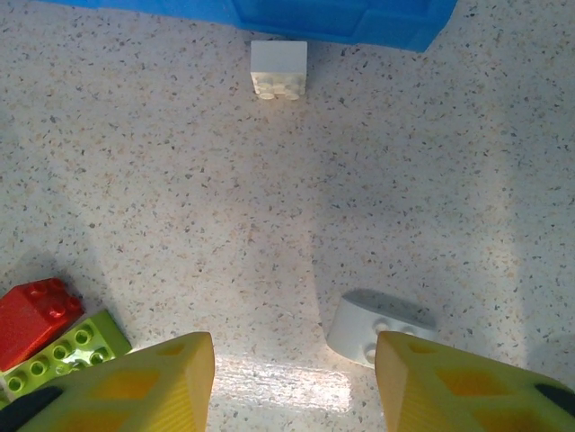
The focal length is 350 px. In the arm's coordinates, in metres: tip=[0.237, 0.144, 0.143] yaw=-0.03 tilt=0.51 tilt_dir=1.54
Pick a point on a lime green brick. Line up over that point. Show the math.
Lime green brick: pixel (96, 341)
Spot straight below the gripper: (293, 284)
Gap right in the image ≈ -0.118 m
Gap up in the image ≈ -0.031 m
Image right, in the arm's axes = (cos(yaw), sin(yaw)) = (cos(-0.03), sin(-0.03)) = (1.000, -0.030)
Image up, in the arm's axes = (-sin(yaw), cos(yaw)) = (0.030, 1.000)
Move = gap right × image right + gap up × image up = -0.118 × (1.000, -0.030) + (-0.031) × (0.030, 1.000) = (-0.119, -0.027) m
Target = tip + move = (0.237, 0.144) + (-0.119, -0.027) = (0.118, 0.117) m
Distance to move = √((-0.119)² + (-0.027)²) = 0.122 m
Lined up before moving (within 0.02 m)? 0.122 ≥ 0.02, so no
